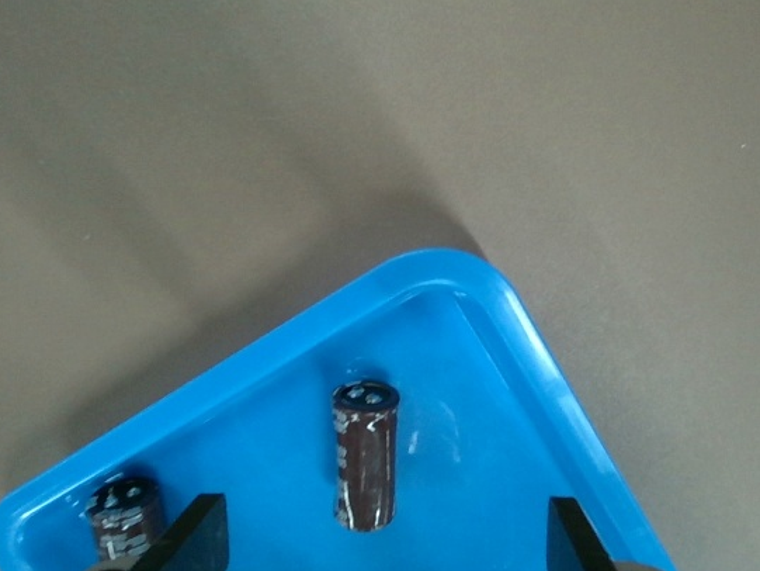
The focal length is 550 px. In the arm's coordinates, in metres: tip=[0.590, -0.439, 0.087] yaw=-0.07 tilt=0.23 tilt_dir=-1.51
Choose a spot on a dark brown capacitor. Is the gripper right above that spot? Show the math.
Dark brown capacitor: pixel (365, 405)
Spot straight below the gripper: (391, 423)
Offset right in the picture ≈ -0.011 m
Offset up in the picture ≈ 0.007 m
Picture right, in the arm's axes = (cos(yaw), sin(yaw)) = (cos(-0.07), sin(-0.07)) = (0.998, -0.070)
Picture up, in the arm's axes = (-sin(yaw), cos(yaw)) = (0.070, 0.998)
Move = offset right * picture right + offset up * picture up = -0.011 * (0.998, -0.070) + 0.007 * (0.070, 0.998) = (-0.010, 0.008) m
Goal = tip + move = (0.590, -0.439) + (-0.010, 0.008) = (0.580, -0.431) m
Length of the move = sqrt((-0.010)^2 + 0.008^2) = 0.013 m
Lined up (within 0.02 m)? 0.013 < 0.02, so yes
